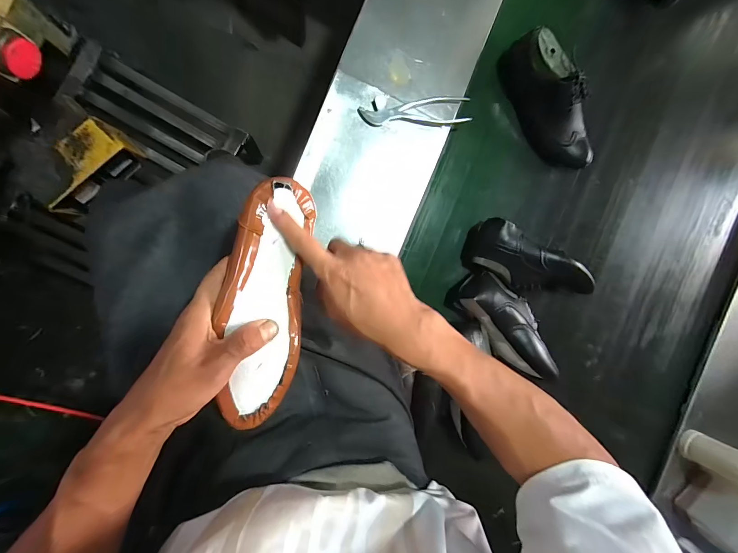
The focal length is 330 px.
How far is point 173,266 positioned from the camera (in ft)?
1.546

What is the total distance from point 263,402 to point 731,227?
1.063 m

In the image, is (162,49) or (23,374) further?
(162,49)

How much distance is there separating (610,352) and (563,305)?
0.587 feet

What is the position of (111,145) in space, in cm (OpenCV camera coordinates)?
(-61.2, -31.3, 78.6)

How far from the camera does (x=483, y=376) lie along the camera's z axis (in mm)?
311

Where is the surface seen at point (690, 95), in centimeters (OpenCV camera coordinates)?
(71.3, -40.1, 72.7)

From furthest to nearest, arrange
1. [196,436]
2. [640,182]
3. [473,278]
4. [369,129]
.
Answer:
[640,182] > [473,278] > [369,129] > [196,436]

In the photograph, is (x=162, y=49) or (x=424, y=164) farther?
(x=162, y=49)

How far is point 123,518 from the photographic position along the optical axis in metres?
0.300

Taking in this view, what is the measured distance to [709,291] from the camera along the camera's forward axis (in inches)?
30.19

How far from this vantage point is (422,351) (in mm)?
310

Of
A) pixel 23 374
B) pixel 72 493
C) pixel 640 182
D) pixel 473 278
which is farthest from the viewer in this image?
pixel 23 374

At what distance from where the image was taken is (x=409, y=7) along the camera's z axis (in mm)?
587

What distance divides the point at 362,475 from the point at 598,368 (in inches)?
26.00

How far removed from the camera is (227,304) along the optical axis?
312mm

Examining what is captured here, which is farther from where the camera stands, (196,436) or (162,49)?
(162,49)

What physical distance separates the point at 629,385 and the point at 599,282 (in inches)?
10.05

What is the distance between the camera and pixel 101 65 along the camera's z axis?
0.932m

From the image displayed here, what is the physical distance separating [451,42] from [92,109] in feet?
3.277

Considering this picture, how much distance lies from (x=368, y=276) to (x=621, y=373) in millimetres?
741

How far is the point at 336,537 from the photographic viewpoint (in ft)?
0.881

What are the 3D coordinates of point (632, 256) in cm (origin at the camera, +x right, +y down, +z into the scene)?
(58.9, -4.5, 73.5)
